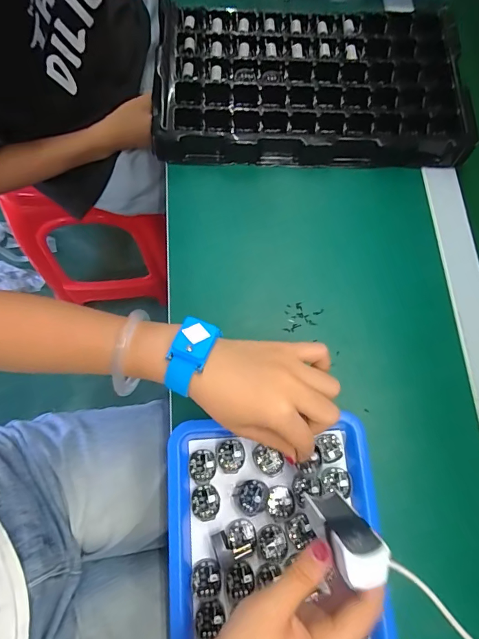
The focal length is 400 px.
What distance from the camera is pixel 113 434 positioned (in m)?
0.488

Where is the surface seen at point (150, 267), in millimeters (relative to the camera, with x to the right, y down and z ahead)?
(-193, -112, 867)

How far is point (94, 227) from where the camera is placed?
1128mm

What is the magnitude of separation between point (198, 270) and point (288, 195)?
0.435ft

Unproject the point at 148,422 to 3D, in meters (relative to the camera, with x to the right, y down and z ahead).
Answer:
(-0.115, 0.129, 0.502)

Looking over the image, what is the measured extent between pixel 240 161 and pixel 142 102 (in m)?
0.191

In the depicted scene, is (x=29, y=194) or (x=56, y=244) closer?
(x=29, y=194)

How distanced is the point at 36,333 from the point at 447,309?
388 millimetres

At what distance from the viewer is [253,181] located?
45.7 centimetres

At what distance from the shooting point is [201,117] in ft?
1.463

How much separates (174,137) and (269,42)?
181 millimetres

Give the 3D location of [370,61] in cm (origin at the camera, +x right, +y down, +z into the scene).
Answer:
(15.6, -30.8, 47.9)

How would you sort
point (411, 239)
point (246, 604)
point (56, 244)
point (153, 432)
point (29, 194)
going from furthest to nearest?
point (56, 244)
point (29, 194)
point (153, 432)
point (411, 239)
point (246, 604)

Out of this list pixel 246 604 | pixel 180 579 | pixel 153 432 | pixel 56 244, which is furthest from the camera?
pixel 56 244

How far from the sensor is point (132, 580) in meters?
0.455

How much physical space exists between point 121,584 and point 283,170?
0.506m

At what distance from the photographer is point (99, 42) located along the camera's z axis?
535 millimetres

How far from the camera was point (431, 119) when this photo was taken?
0.455m

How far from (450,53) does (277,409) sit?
1.586 feet

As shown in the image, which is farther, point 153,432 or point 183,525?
point 153,432

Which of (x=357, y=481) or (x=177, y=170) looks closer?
(x=357, y=481)

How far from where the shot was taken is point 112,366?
0.310m

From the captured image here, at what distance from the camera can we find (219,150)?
0.450 meters
